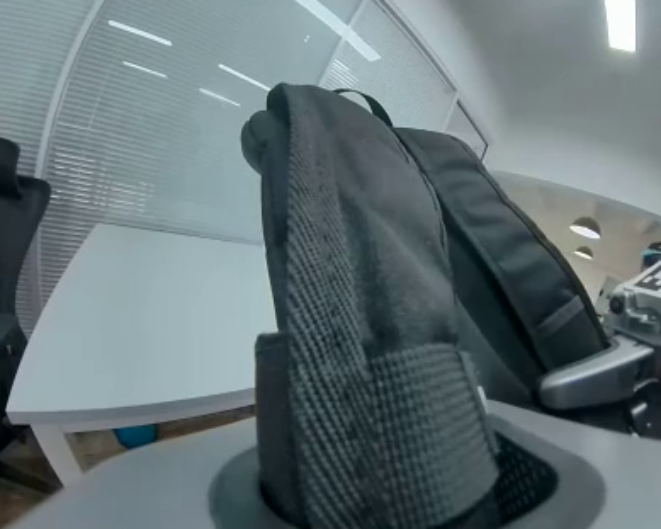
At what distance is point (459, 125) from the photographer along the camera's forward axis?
196.2cm

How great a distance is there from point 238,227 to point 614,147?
3.24 meters

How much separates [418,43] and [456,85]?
509 millimetres

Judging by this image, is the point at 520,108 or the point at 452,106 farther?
the point at 520,108

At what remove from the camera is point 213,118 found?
107.6 cm

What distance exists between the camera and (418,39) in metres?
1.34

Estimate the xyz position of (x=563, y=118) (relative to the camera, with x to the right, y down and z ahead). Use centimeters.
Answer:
(228.6, -161.3, 175.4)

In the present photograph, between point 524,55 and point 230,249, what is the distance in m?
3.38

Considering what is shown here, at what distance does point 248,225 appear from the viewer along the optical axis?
135.9 centimetres

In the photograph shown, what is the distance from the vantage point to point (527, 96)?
199.4 centimetres

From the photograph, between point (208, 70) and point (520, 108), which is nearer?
point (208, 70)

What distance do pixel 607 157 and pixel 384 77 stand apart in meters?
2.25

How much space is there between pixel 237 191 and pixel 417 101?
53.16 inches

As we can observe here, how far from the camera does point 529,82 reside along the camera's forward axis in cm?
198.4

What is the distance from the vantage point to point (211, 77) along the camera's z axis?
995mm

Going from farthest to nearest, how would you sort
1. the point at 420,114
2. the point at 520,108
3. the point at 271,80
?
the point at 520,108
the point at 420,114
the point at 271,80

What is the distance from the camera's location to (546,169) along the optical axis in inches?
74.95

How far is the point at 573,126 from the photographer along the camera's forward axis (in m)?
1.68

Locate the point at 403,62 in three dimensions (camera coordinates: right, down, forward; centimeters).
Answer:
(40.1, -134.8, 141.0)

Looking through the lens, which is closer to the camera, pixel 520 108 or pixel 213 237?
pixel 213 237

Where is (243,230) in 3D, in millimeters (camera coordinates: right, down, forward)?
(-449, -175, 1352)

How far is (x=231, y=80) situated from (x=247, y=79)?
0.07m

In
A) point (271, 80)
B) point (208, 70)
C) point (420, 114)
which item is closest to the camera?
point (208, 70)
